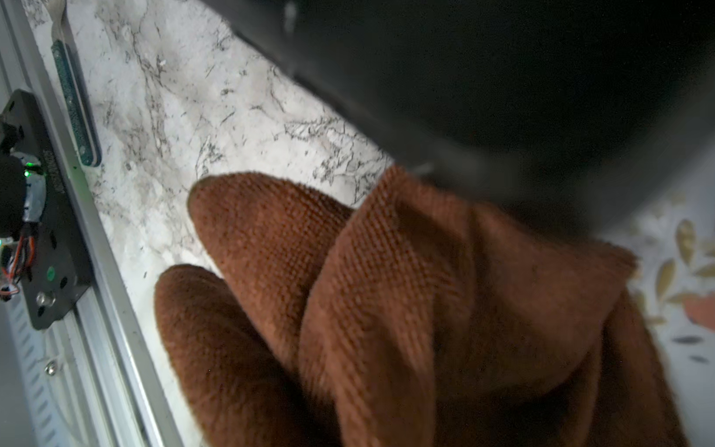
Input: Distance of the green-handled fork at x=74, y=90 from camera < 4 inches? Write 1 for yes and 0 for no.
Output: 0
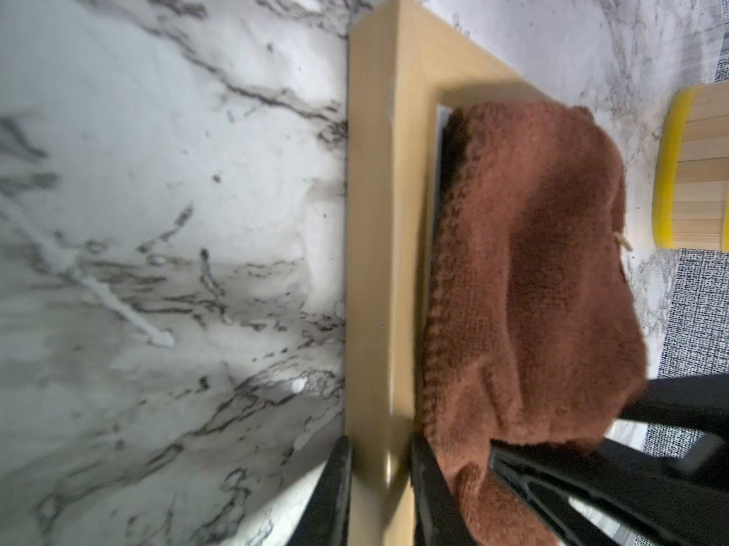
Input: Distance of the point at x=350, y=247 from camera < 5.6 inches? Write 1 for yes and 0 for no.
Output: 1
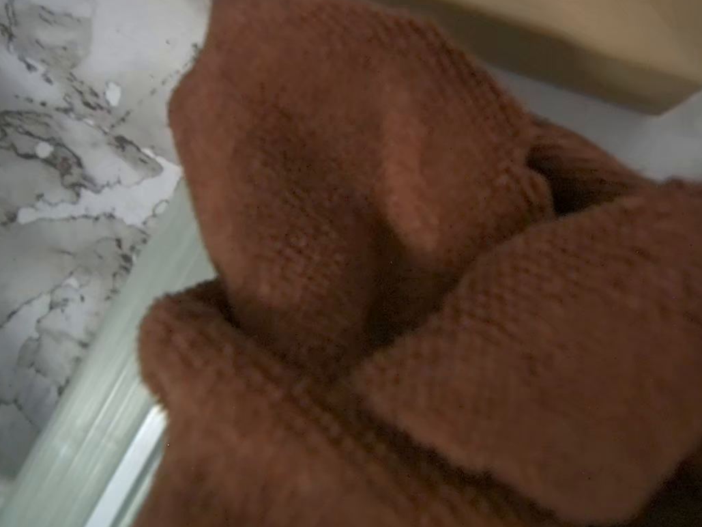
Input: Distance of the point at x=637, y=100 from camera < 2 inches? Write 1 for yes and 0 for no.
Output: 0
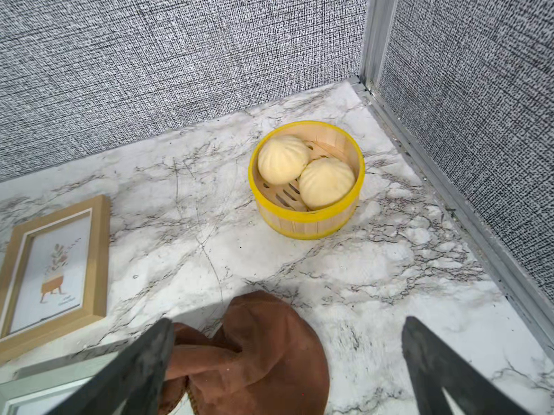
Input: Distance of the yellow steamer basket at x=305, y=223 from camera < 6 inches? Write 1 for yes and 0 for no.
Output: 0
